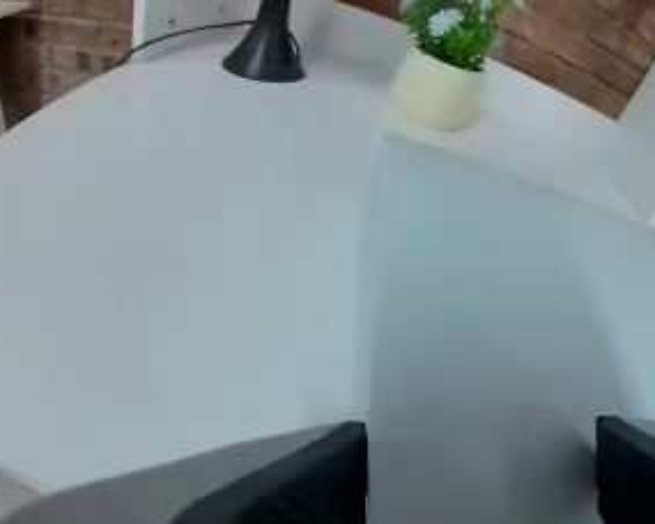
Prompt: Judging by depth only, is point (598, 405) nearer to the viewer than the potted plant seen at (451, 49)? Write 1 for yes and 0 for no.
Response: 1

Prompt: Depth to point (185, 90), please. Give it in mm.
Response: around 354 mm

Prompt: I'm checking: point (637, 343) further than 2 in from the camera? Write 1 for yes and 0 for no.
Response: 1

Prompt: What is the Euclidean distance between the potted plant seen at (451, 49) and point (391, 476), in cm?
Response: around 39.8 cm

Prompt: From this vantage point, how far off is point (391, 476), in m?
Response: around 0.075 m

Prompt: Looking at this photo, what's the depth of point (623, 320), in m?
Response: around 0.099 m

